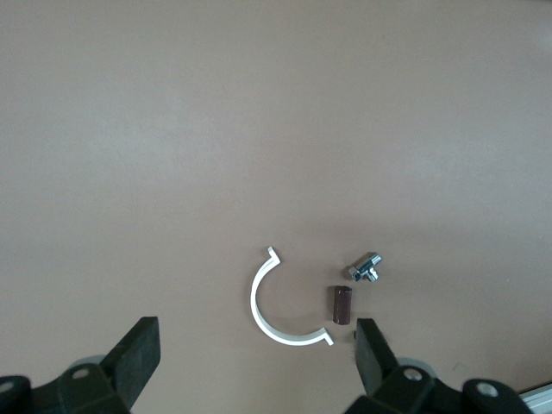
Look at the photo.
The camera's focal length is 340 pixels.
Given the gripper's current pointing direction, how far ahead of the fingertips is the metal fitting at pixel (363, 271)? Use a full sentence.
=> Counting only the direction the gripper points, the metal fitting at pixel (363, 271) is ahead of the jaw tips by 15.8 inches.
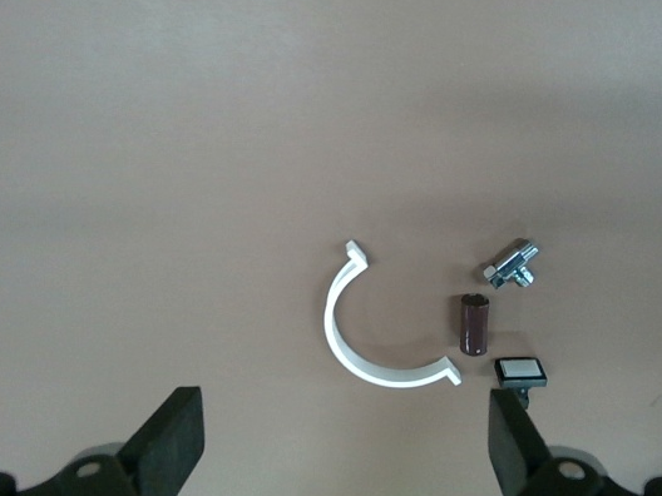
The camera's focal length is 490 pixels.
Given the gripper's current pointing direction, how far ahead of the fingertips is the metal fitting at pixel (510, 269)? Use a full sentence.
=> Counting only the direction the gripper points, the metal fitting at pixel (510, 269) is ahead of the jaw tips by 13.1 inches.
